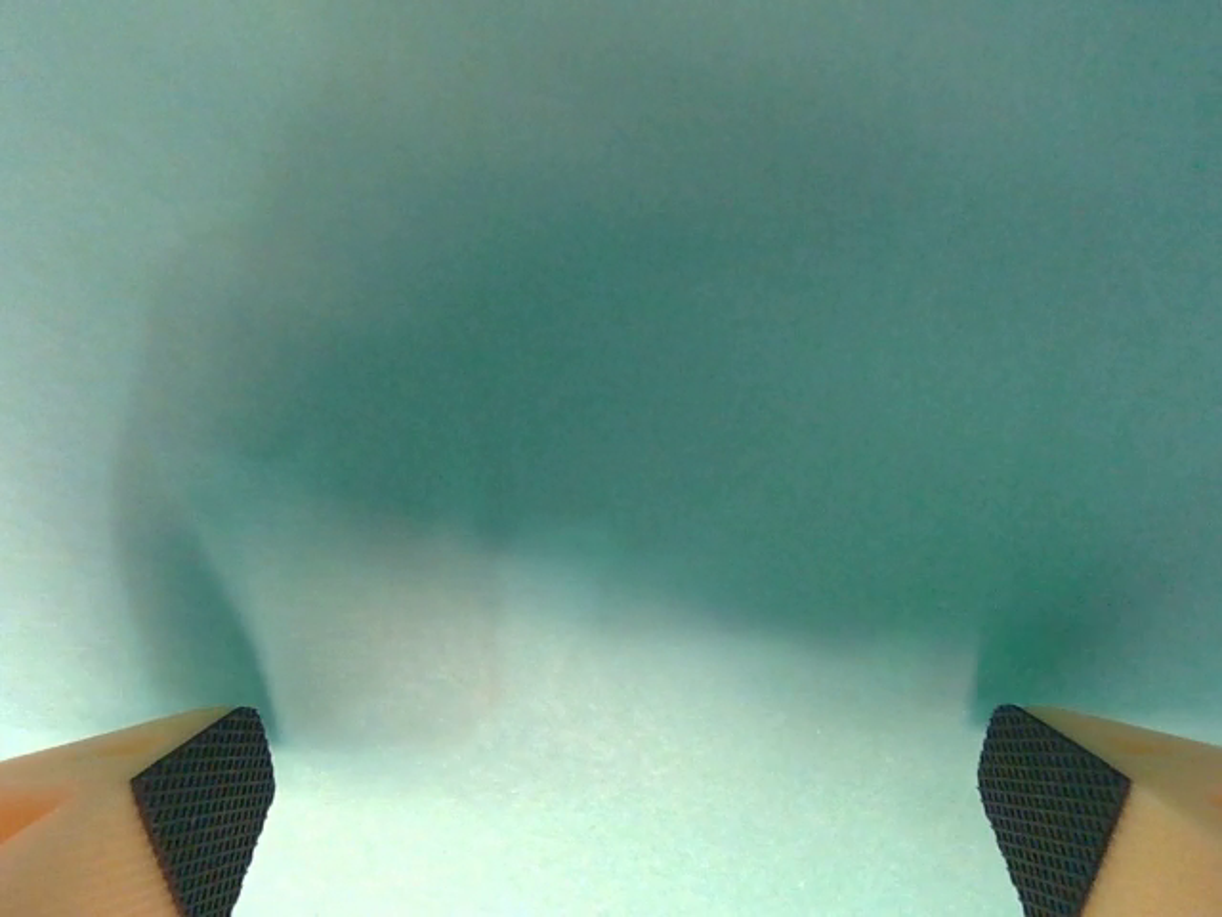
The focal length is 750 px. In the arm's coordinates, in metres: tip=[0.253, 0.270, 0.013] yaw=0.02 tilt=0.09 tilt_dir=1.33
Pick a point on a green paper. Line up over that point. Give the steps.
Green paper: at (611, 383)
Where the gripper would land: (623, 712)
Gap right in the image: about -0.001 m
Gap up in the image: about 0.045 m
Image right, in the arm's axes = (cos(yaw), sin(yaw)) = (cos(0.02), sin(0.02)) = (1.000, 0.020)
Image up, in the arm's axes = (-sin(yaw), cos(yaw)) = (-0.020, 1.000)
Move = gap right * image right + gap up * image up = -0.001 * (1.000, 0.020) + 0.045 * (-0.020, 1.000) = (-0.002, 0.045) m
New position = tip + move = (0.253, 0.270) + (-0.002, 0.045) = (0.251, 0.315) m
Distance to move = sqrt((-0.002)^2 + 0.045^2) = 0.045 m
Lined up to begin with (within 0.02 m)? 0.045 >= 0.02, so no
